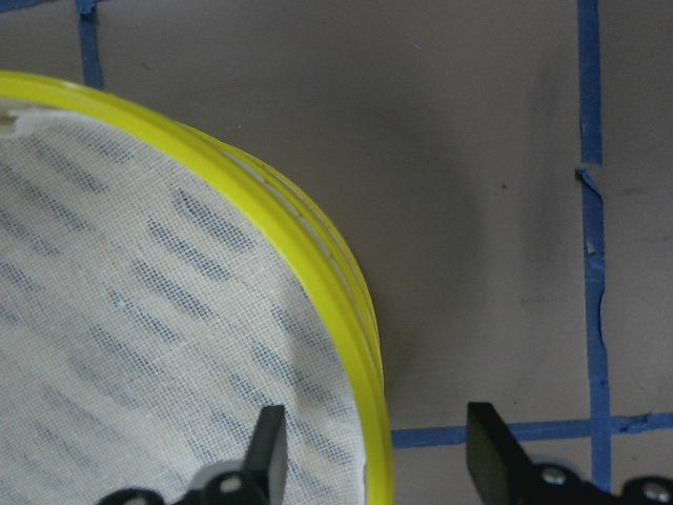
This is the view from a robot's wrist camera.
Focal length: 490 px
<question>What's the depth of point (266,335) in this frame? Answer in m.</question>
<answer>0.163 m</answer>
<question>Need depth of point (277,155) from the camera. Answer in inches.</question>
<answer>9.5 in</answer>
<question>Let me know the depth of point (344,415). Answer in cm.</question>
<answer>15.9 cm</answer>
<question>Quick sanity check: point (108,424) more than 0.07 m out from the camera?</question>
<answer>Yep</answer>
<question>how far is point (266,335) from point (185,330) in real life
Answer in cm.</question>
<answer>2.8 cm</answer>
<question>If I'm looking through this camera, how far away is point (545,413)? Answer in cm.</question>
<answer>25.0 cm</answer>
